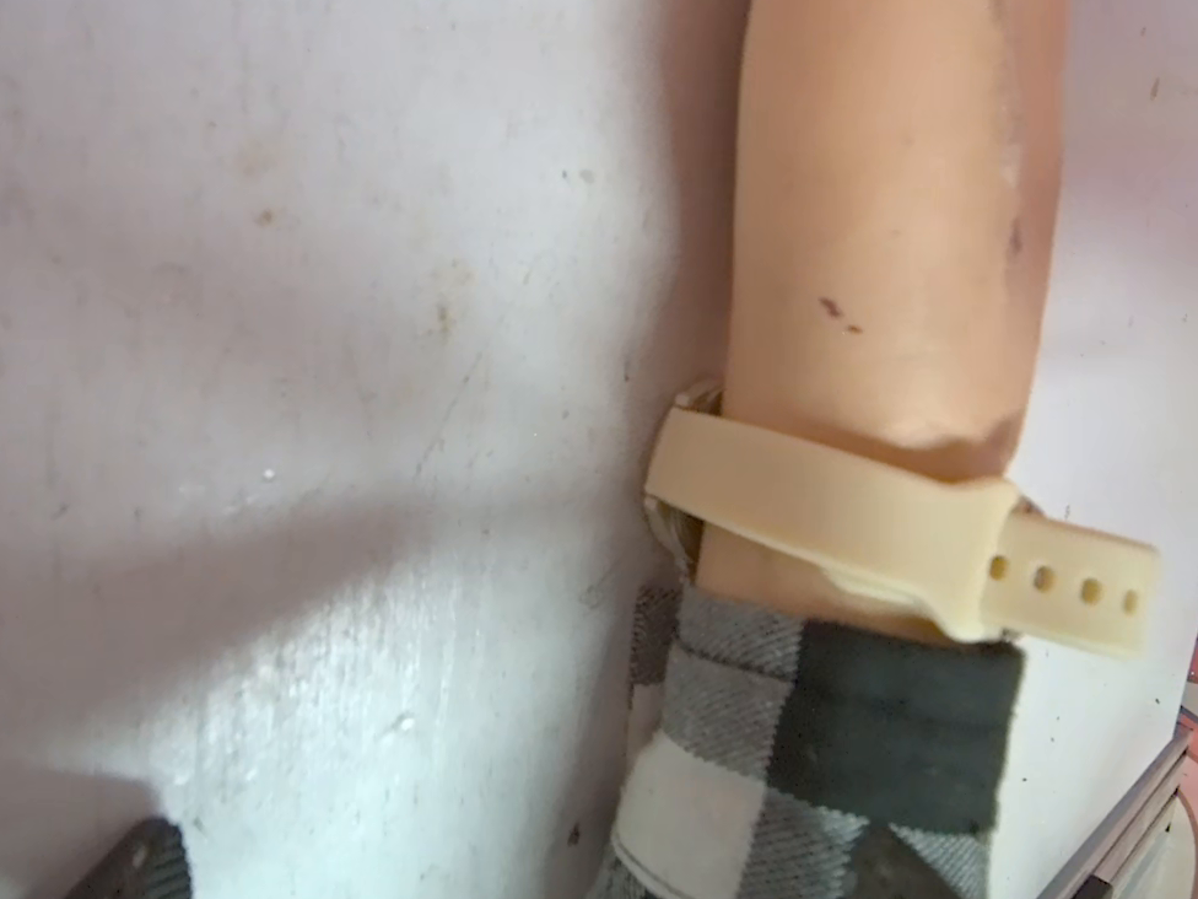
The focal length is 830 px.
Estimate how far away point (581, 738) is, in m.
0.142
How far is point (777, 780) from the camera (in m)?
0.120
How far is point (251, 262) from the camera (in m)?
0.087
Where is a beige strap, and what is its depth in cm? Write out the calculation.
Pixel: (911, 539)
Opposite edges: (645, 484), (1151, 598)
Apparent size = √((1151 - 645)² + (598 - 484)²) = 519 px
True size ≈ 7.5 cm
Depth = focal length · true size / apparent size = 830 · 7.5 / 519 = 12.0 cm
